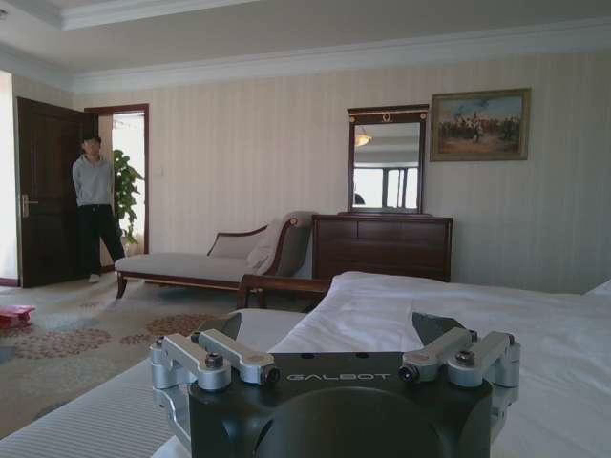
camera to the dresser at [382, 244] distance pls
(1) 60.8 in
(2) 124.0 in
2
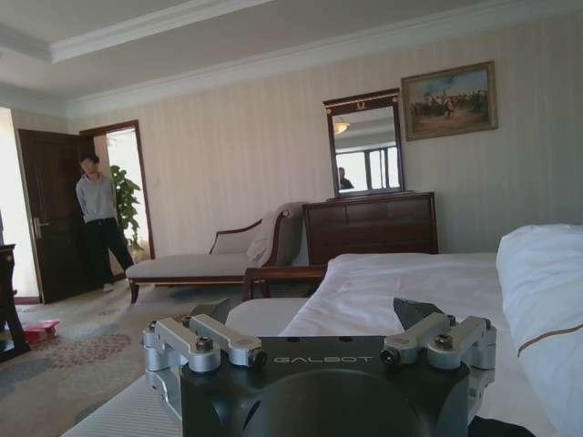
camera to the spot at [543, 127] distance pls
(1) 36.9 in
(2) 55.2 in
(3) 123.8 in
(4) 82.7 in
3
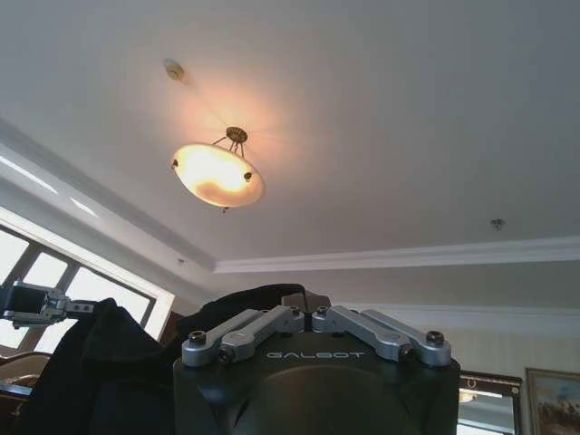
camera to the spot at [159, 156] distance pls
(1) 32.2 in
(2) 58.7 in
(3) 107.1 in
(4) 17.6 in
3
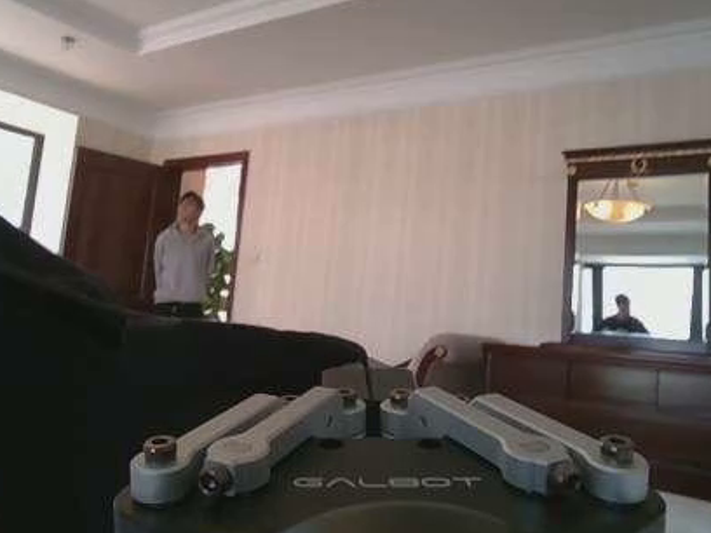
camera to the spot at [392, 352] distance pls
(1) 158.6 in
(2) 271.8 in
1
